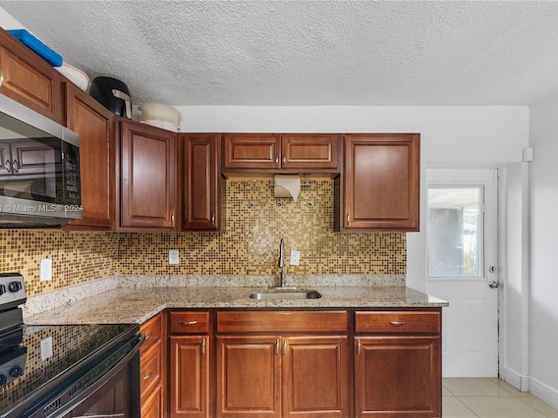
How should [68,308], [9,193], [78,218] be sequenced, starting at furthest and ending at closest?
[68,308], [78,218], [9,193]

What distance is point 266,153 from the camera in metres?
2.40

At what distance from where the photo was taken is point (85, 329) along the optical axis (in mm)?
1487

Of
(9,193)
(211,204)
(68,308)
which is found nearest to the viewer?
(9,193)

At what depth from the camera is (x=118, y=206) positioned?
1.97 m

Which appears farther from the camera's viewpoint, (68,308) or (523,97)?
(523,97)

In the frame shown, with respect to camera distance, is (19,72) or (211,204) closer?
(19,72)

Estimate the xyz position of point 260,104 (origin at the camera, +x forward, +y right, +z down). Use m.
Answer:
(2.72, -0.16, -0.89)

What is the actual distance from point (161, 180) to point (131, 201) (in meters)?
0.29

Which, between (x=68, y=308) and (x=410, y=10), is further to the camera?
(x=68, y=308)

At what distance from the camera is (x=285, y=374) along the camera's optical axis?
2.10m

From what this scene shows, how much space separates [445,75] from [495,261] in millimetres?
1880

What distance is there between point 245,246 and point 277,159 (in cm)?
79

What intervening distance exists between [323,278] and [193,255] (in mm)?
1107

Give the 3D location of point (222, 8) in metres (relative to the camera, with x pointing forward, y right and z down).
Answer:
(1.54, -0.27, -0.97)

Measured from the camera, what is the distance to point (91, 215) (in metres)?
1.71

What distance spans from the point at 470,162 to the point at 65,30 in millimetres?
3086

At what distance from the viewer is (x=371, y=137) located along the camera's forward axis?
2.42m

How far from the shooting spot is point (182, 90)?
2441 millimetres

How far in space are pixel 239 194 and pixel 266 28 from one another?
4.35 feet

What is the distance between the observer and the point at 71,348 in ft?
4.03

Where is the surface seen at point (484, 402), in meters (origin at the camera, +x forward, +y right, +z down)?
(2.59, 1.63, 1.54)

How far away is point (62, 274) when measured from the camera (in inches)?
77.9
